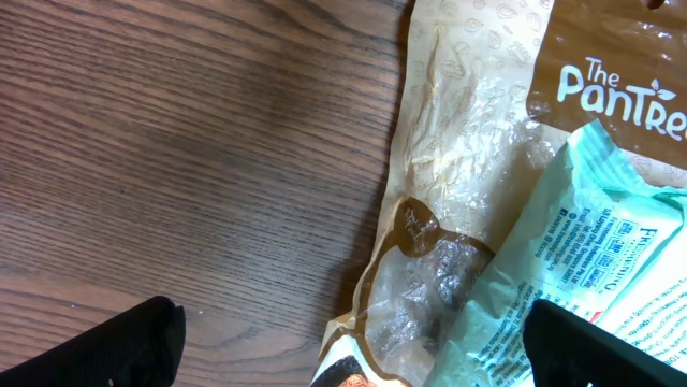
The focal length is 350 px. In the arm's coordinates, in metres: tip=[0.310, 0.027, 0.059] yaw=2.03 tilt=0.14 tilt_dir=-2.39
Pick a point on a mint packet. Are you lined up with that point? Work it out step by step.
Mint packet: pixel (597, 229)
Going straight down, the gripper lands at: (348, 221)
Error right in the picture ≈ 0.065 m
Error up in the picture ≈ 0.026 m (as if seen from straight overhead; perspective puts the point's pixel below the landing spot)
Picture right, in the arm's axes = (cos(yaw), sin(yaw)) = (cos(2.03), sin(2.03)) = (-0.443, 0.896)
Picture up, in the arm's axes = (-sin(yaw), cos(yaw)) = (-0.896, -0.443)
Move = error right × picture right + error up × picture up = 0.065 × (-0.443, 0.896) + 0.026 × (-0.896, -0.443) = (-0.052, 0.047) m
New position = tip + move = (0.310, 0.027) + (-0.052, 0.047) = (0.258, 0.074) m
Distance to move = √((-0.052)² + 0.047²) = 0.070 m
Lined up (within 0.02 m)? 0.070 ≥ 0.02, so no
